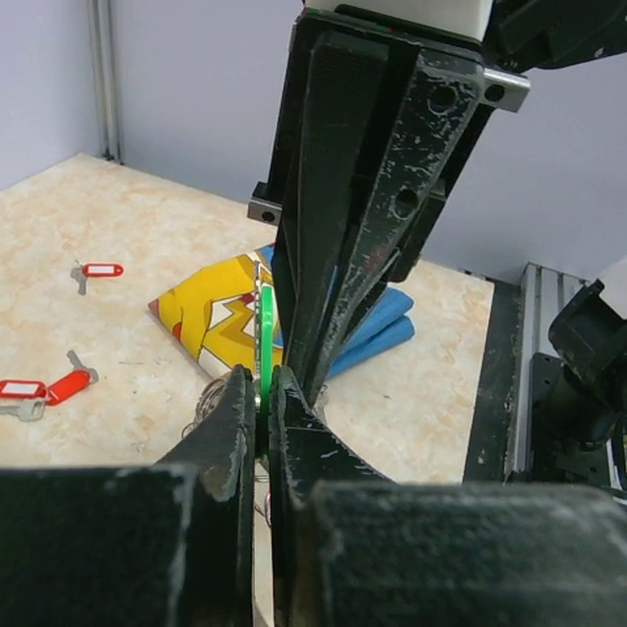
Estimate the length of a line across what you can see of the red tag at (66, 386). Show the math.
True span ≈ 4.3 cm
Edges: (47, 399), (88, 373)
Span in pixels = sqrt((88 - 47)^2 + (399 - 373)^2) = 49 px
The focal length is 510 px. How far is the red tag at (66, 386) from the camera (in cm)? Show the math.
Depth = focal length * true span / span in pixels = 510 * 4.3 / 49 = 44.8 cm
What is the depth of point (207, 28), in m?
0.747
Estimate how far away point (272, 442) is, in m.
0.095
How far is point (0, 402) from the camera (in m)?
0.459
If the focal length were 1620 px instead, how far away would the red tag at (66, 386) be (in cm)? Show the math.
Depth = focal length * true span / span in pixels = 1620 * 4.3 / 49 = 142.2 cm
